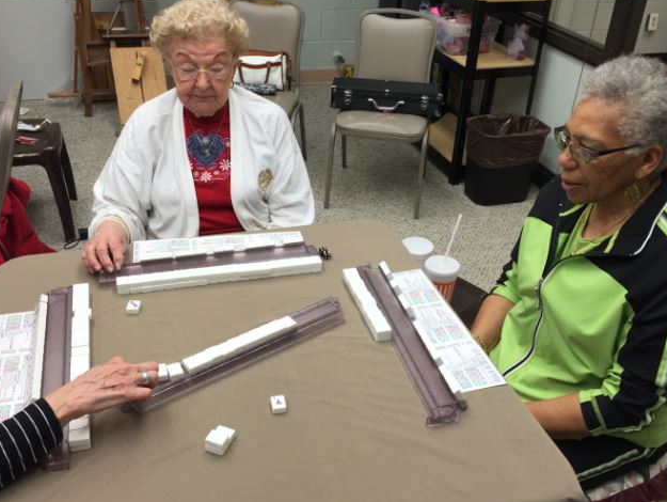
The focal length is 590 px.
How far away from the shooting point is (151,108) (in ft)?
5.53

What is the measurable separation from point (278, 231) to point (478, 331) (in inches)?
22.6

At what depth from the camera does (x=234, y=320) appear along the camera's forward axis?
1.20 meters

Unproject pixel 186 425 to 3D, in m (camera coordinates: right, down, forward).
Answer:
(-0.24, 0.29, 0.97)

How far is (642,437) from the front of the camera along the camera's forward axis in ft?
4.03

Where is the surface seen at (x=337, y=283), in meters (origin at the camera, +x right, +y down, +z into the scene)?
(0.01, 0.07, 1.31)

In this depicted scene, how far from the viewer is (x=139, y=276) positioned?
129 cm

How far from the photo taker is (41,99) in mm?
4377

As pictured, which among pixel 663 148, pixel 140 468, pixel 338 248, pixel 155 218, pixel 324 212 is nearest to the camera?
pixel 140 468

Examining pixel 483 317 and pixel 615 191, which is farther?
pixel 483 317

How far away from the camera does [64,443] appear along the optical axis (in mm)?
930

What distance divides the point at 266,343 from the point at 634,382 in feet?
2.31

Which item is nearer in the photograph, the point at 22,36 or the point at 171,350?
the point at 171,350

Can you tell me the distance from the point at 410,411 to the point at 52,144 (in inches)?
94.7

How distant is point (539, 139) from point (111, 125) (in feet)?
9.11

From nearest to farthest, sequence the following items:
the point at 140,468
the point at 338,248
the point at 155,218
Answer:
the point at 140,468 → the point at 338,248 → the point at 155,218

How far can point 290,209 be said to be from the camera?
183cm

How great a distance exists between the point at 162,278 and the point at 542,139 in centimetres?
242

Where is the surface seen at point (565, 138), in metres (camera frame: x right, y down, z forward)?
(0.48, -0.23, 1.22)

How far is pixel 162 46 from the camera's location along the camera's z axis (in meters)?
1.59

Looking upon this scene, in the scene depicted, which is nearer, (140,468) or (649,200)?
(140,468)

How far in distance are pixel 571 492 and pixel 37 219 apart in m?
2.89

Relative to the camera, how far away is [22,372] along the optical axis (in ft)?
3.45
